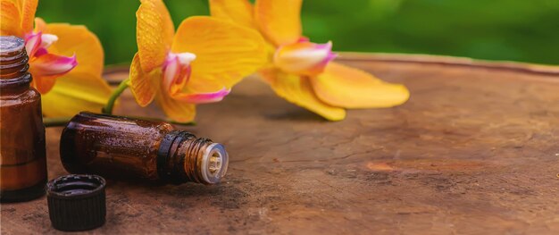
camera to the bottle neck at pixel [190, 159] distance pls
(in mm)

420 mm.

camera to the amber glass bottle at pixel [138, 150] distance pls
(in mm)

427 mm.

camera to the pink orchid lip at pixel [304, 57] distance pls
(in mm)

501 mm.

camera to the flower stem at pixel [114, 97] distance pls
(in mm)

477 mm.

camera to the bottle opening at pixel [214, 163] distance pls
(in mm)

428 mm.

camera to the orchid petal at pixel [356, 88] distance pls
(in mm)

534 mm.

